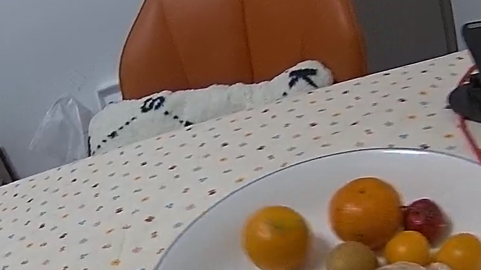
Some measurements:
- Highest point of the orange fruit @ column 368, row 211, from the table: 4.3 cm
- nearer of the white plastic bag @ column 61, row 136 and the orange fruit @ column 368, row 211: The orange fruit
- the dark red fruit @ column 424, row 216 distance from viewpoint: 24.3 cm
